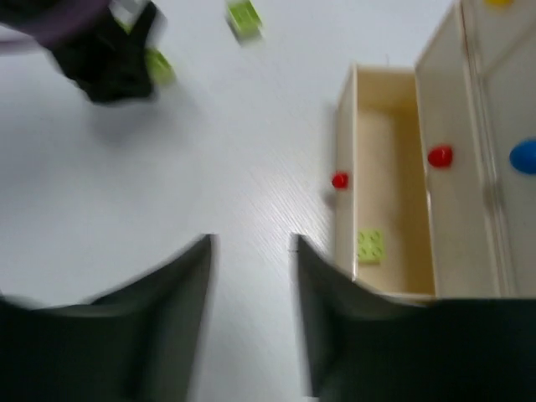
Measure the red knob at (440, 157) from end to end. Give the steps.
True size ≈ 1.7 cm
Opposite edges: (440, 146), (440, 167)
Apparent size = 167 - 146 = 21 px
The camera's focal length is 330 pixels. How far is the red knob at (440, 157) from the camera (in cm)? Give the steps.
Distance from the camera = focal length · true size / apparent size = 330 · 1.7 / 21 = 26.7 cm
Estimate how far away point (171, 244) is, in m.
0.36
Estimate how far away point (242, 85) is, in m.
0.41
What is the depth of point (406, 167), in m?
0.38
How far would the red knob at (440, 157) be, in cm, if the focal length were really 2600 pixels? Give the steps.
Distance from the camera = focal length · true size / apparent size = 2600 · 1.7 / 21 = 210.5 cm
